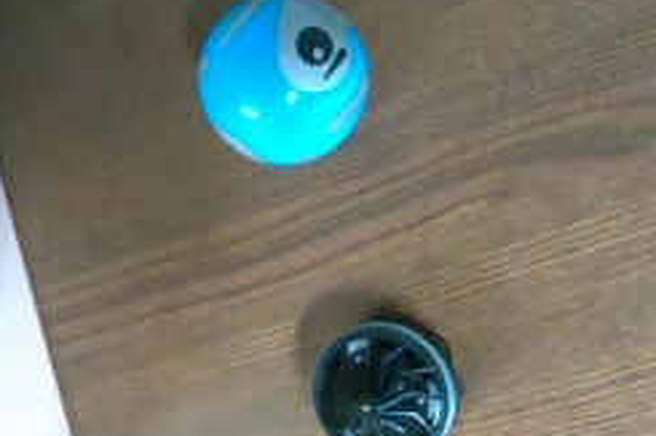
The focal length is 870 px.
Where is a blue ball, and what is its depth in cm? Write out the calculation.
Location: (282, 70)
Endpoints: (199, 77), (368, 77)
Size in the image = 368 - 199 = 169 px
Actual size ≈ 5.7 cm
Depth = focal length * actual size / size in the image = 870 * 5.7 / 169 = 29.3 cm
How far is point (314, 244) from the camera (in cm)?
33.9
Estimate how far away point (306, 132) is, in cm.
29.1
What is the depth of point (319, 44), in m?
0.283
